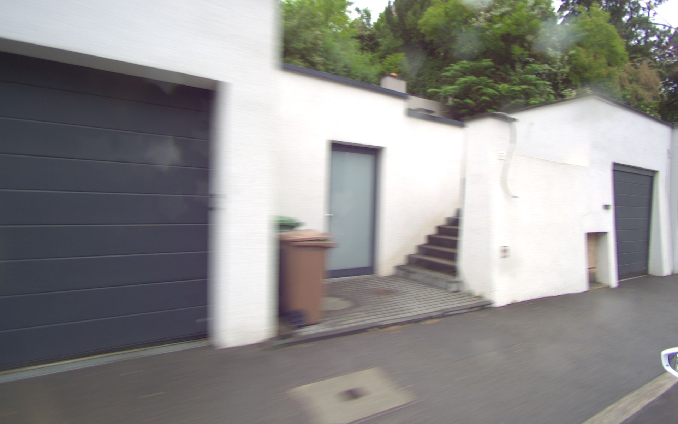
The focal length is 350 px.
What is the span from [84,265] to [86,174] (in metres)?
0.71

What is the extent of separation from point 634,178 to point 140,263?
1035 centimetres

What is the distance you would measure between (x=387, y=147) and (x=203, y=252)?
395 centimetres

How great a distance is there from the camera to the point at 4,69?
2.47 metres

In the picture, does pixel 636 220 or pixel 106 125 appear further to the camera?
pixel 636 220

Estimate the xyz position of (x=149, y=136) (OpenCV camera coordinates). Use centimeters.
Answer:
(-167, -65, 302)

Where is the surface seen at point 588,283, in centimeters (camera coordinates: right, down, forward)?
(480, 128, 675)

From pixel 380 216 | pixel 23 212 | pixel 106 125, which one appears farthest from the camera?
pixel 380 216

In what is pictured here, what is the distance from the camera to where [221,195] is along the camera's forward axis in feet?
9.92

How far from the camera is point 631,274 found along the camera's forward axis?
8035 mm

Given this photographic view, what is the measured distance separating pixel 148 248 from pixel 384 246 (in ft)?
13.5

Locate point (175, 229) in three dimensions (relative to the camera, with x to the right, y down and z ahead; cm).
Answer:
(-150, 13, 313)

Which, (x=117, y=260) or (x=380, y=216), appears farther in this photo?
(x=380, y=216)

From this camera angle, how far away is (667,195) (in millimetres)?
8622

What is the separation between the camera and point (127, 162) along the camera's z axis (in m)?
2.91

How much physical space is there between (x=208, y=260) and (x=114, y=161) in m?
1.11

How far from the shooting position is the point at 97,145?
9.08 ft

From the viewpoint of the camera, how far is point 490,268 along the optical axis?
4.89 metres

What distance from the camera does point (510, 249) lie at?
5.13 m

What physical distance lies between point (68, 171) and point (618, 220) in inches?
387

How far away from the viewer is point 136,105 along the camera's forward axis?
114 inches

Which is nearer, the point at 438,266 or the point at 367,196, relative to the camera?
the point at 438,266

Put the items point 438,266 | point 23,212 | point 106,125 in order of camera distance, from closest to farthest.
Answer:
point 23,212 < point 106,125 < point 438,266
